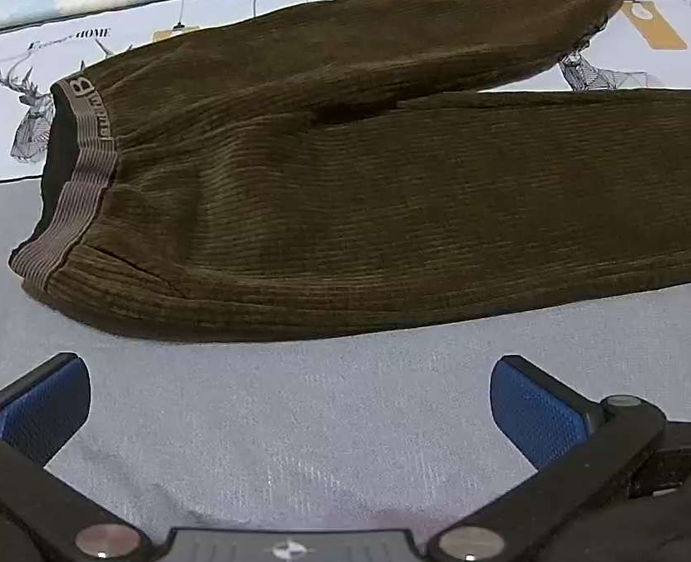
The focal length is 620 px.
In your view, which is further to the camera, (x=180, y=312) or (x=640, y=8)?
(x=640, y=8)

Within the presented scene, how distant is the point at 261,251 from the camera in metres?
0.501

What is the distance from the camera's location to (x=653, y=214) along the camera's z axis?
1.610ft

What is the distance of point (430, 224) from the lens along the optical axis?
0.507 meters

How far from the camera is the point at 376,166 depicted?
0.546 m

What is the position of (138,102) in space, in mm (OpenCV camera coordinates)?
(-218, -186, 614)

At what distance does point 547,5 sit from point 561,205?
0.354 meters

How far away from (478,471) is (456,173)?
256 mm

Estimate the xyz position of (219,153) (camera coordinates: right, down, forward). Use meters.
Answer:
(-0.117, -0.117, 0.561)

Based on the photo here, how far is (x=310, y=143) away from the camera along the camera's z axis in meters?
0.563

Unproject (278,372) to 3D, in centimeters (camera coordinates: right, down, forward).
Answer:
(-4.8, 6.8, 45.4)

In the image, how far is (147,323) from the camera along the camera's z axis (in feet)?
1.567

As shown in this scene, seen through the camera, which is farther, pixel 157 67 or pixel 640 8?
pixel 640 8

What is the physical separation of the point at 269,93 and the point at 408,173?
16.9 cm

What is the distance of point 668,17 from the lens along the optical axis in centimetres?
72.5

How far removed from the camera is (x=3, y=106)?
2.149ft

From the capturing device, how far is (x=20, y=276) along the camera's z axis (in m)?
0.487

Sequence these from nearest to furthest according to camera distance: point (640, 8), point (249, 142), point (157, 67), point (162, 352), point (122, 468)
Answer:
1. point (122, 468)
2. point (162, 352)
3. point (249, 142)
4. point (157, 67)
5. point (640, 8)

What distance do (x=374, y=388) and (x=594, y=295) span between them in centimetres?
19.1

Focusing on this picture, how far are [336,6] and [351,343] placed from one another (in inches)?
17.45

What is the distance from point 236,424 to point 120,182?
9.52 inches

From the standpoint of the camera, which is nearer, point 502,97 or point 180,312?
point 180,312

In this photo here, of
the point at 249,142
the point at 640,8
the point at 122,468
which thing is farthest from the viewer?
the point at 640,8
